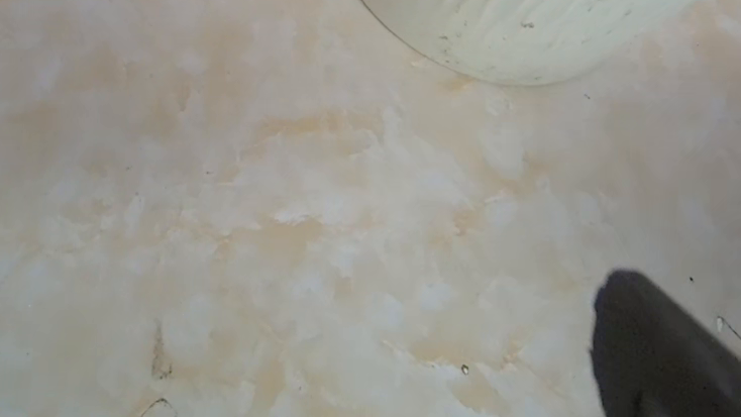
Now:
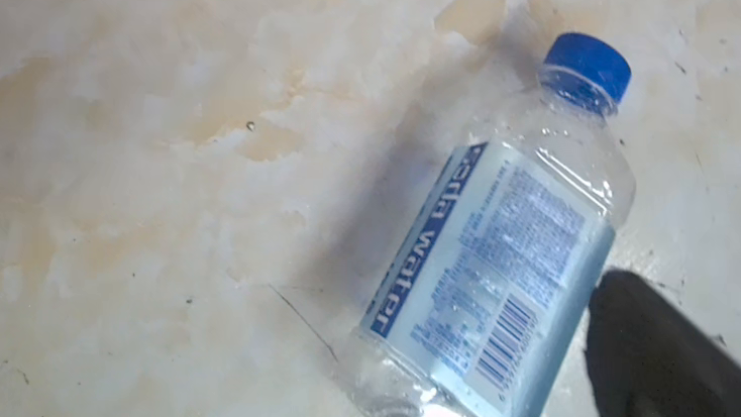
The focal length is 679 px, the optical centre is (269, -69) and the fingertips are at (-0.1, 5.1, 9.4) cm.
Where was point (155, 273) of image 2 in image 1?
out of view
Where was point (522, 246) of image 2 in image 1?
out of view
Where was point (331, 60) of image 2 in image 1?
[548, 347]
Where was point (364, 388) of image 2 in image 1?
out of view
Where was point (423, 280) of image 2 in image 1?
out of view
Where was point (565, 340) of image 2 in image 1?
out of view
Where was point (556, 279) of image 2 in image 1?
out of view
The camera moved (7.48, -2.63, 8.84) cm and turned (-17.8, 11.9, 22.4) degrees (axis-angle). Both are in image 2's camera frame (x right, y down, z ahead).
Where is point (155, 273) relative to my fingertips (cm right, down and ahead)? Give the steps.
In image 1: out of view, so can't triangulate
Depth by eye ≈ 26.3 cm
Right of the camera ≈ -4.4 cm
Down from the camera ≈ 12.4 cm
Offset = (right, down, depth) - fingertips = (-4.4, 12.4, 26.3) - (-0.1, 5.1, 9.4) = (-4.3, 7.3, 16.9) cm
Between the fingers? no
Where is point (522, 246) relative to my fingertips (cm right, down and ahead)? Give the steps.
In image 1: out of view, so can't triangulate
Depth by eye ≈ 23.1 cm
Right of the camera ≈ 8.6 cm
Down from the camera ≈ 10.0 cm
Offset = (right, down, depth) - fingertips = (8.6, 10.0, 23.1) - (-0.1, 5.1, 9.4) = (8.7, 4.9, 13.7) cm
Between the fingers? no
